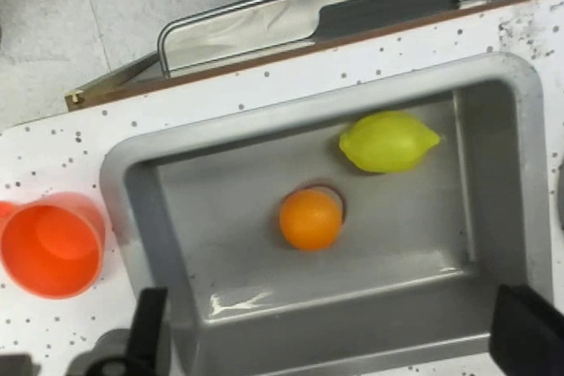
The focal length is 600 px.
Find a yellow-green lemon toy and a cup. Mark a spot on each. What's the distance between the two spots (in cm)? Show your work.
Yellow-green lemon toy: at (386, 141), depth ≈ 35.5 cm
Cup: at (47, 230), depth ≈ 35.9 cm
Difference in the image plane ≈ 21.0 cm
Depth difference = 35.9 − 35.5 = 0.4 cm
Distance = √(difference in the image plane² + depth difference²) = √(21.0² + 0.4²) = 21.0 cm
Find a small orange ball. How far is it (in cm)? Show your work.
Position in the image: (311, 210)
Edge pixels: (279, 219), (341, 219)
Apparent size = 341 − 279 = 62 px
Real size ≈ 3.9 cm
Distance from the camera = focal length × real size / apparent size = 600 × 3.9 / 62 = 37.7 cm
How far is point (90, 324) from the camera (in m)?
0.388
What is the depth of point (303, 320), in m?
0.414
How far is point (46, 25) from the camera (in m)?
0.825
